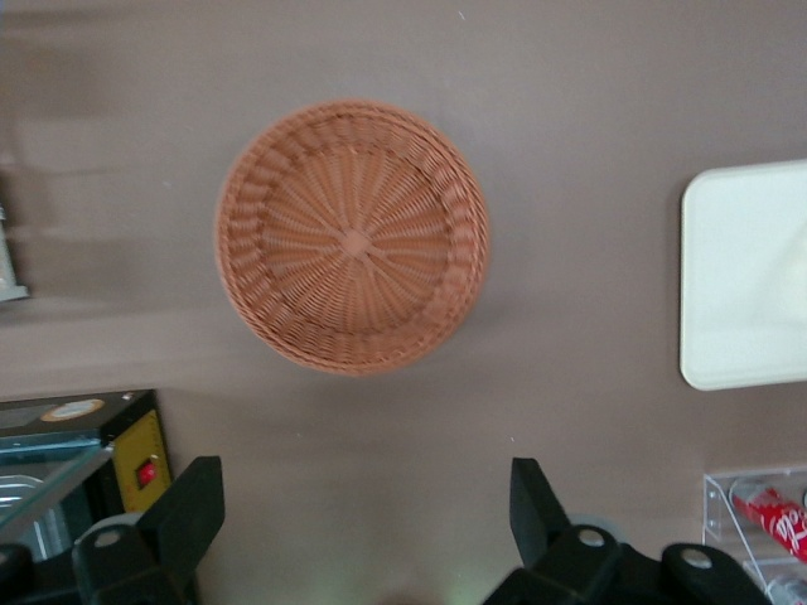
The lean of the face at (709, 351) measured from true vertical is 89 degrees.
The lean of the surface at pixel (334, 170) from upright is 89 degrees.
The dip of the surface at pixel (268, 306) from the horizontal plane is 59 degrees.
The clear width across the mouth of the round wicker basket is 10.9 inches.
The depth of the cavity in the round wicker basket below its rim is 1.8 inches.
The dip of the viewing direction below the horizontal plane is 79 degrees.
